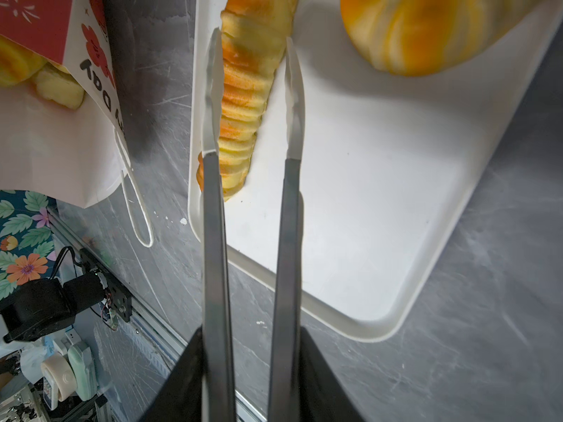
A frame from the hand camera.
The gripper should point straight at the croissant at <256, 21>. How far must it move in each in-plane direction?
A: 0.6 centimetres to the right, 11.8 centimetres down B: 0.6 centimetres to the right, 11.8 centimetres up

B

how far left right up down to get on the white tray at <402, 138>
A: 9.7 centimetres to the right, 5.5 centimetres down B: 9.7 centimetres to the right, 5.5 centimetres up C: 9.7 centimetres to the left, 5.5 centimetres up D: 9.7 centimetres to the left, 5.5 centimetres down

B

In this picture, how far from the camera is the white tray?
A: 8.6 centimetres B: 25.6 centimetres C: 5.0 centimetres D: 14.9 centimetres

D

